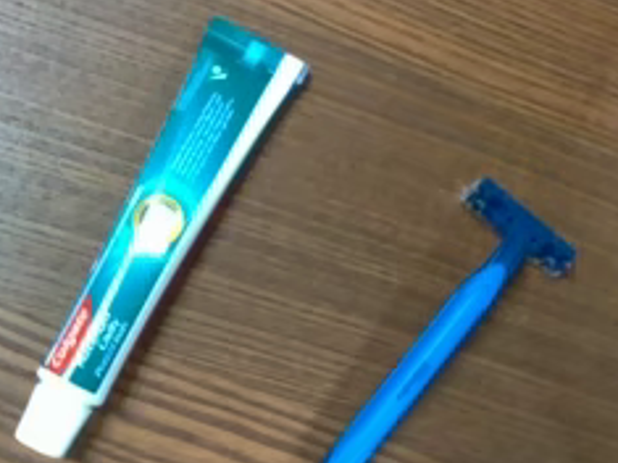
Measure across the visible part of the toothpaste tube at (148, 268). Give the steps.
Actual size ≈ 14.2 cm
Opposite edges: (54, 457), (262, 41)
Size in pixels = √((262 - 54)² + (457 - 41)²) = 465 px
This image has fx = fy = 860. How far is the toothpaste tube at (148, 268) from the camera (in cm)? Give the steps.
Depth = focal length × actual size / size in pixels = 860 × 14.2 / 465 = 26.3 cm
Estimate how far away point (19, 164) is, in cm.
26.3
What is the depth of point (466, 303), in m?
0.268
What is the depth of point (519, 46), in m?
0.287
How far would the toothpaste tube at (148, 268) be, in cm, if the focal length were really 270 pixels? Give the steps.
Depth = focal length × actual size / size in pixels = 270 × 14.2 / 465 = 8.2 cm
